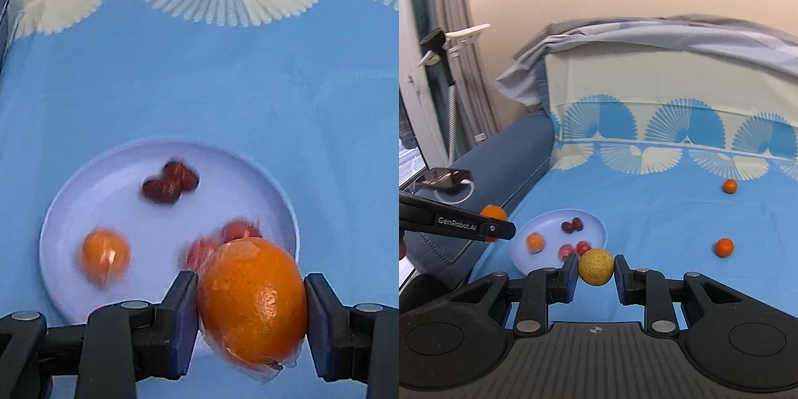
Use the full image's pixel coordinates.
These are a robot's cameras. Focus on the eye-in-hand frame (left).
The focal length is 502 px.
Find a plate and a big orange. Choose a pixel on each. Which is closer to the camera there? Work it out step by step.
Plate: pixel (108, 178), depth ≈ 42.4 cm
Big orange: pixel (253, 301), depth ≈ 13.5 cm
Comparison: 13.5 < 42.4
Closer to the camera: big orange
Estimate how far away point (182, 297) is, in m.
0.13
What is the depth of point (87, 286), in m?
0.36
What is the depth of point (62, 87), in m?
0.52
